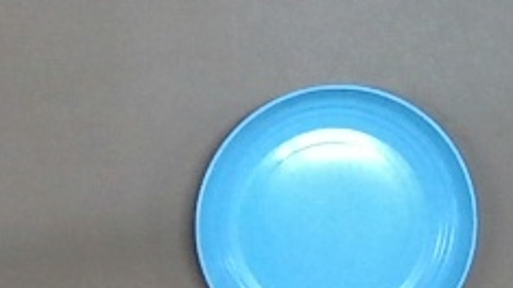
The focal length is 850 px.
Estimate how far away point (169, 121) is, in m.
0.604
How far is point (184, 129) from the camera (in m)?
0.605
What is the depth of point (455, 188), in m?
0.599
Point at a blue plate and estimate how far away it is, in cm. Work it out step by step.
Pixel: (335, 206)
Opposite edges: (197, 224), (476, 224)
Size in pixels = 476 − 197 = 279 px
Physical size ≈ 19.6 cm
Depth = focal length × physical size ÷ size in pixels = 850 × 19.6 ÷ 279 = 59.7 cm
